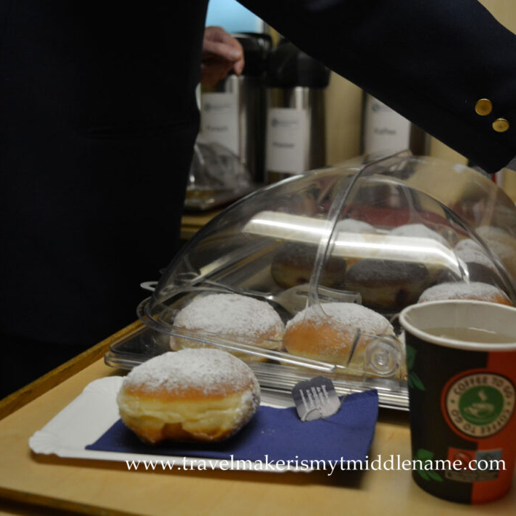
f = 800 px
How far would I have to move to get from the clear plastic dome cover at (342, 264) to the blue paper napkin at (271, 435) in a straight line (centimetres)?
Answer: 18.1 centimetres or so.
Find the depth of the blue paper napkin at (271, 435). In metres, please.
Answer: Close to 0.454 metres.
